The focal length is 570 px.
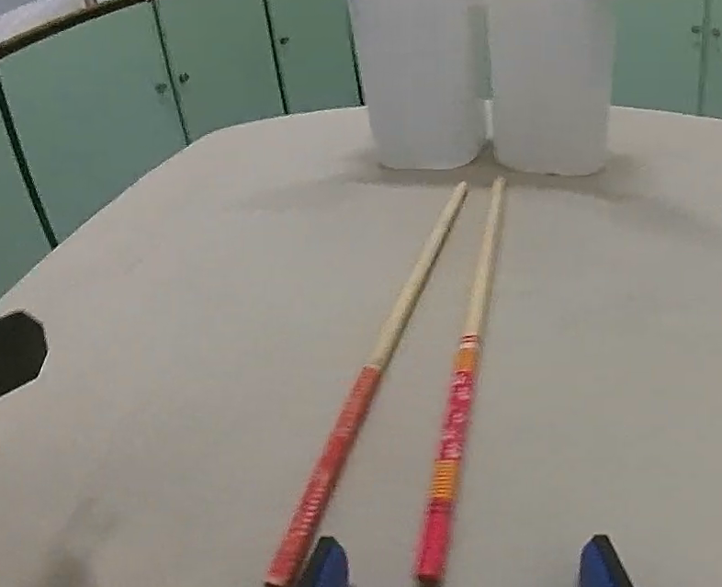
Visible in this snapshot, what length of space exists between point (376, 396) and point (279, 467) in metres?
0.039

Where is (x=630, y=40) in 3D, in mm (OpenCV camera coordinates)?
(777, -835, 1498)

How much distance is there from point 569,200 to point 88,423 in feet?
0.805

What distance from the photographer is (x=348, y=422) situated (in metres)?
0.163

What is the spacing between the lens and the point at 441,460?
14.5 cm

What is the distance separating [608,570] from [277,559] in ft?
0.262

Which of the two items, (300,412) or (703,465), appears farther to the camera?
(300,412)

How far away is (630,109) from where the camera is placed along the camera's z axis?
0.414 metres

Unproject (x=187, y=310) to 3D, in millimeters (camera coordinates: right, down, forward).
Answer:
(-79, 5, 249)

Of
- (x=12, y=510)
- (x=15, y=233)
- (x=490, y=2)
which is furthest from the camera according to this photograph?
(x=15, y=233)

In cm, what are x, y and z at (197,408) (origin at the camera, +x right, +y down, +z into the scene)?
(-5.8, 3.8, 18.9)

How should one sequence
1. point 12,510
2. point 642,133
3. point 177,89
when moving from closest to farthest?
point 12,510, point 642,133, point 177,89

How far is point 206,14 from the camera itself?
1550mm

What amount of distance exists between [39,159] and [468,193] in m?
1.378

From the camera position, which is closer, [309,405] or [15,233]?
[309,405]

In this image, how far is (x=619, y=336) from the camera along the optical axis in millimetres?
179

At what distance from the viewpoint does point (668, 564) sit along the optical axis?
0.106m

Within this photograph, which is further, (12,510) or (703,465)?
(12,510)

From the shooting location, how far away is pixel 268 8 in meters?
1.752

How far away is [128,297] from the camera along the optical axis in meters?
0.276

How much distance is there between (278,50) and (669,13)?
125.3 centimetres

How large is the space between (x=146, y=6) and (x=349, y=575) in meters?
1.664

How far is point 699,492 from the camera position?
0.120 m
